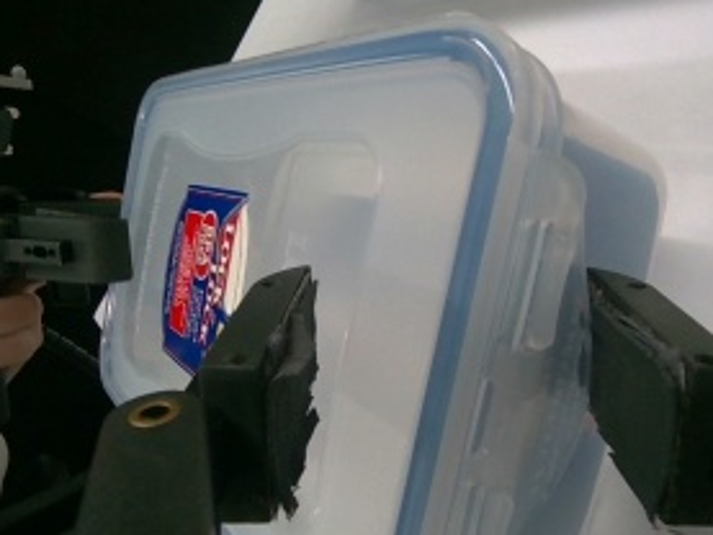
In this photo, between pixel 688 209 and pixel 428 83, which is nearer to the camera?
pixel 428 83

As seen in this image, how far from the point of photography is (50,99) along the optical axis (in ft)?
3.54

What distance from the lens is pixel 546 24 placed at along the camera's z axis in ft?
0.72

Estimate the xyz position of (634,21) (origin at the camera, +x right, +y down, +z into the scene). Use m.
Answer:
(0.097, -0.086, 0.188)

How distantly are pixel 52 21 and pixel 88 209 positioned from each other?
956mm

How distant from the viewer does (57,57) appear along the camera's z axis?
1055mm

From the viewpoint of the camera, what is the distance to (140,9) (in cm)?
106.3

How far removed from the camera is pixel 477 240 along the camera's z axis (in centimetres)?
7.3

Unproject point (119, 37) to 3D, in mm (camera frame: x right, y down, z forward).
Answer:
(-435, -426, 1077)

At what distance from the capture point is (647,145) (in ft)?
0.55

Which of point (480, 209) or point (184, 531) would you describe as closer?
point (184, 531)

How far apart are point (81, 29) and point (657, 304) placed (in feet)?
3.89

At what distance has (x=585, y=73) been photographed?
0.20 metres

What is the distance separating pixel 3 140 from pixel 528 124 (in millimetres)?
274

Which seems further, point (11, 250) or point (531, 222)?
point (11, 250)

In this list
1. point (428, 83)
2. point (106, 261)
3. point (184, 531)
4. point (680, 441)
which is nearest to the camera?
point (184, 531)

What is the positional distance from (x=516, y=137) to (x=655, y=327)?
33 mm

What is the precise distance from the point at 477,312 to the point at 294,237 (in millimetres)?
74

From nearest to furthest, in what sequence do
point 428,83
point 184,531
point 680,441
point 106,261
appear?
point 184,531, point 680,441, point 428,83, point 106,261

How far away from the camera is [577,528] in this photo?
0.12m

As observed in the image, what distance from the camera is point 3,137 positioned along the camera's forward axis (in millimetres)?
271

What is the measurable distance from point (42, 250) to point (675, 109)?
0.714 ft

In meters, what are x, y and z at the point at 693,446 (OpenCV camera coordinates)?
(0.042, 0.022, 0.066)
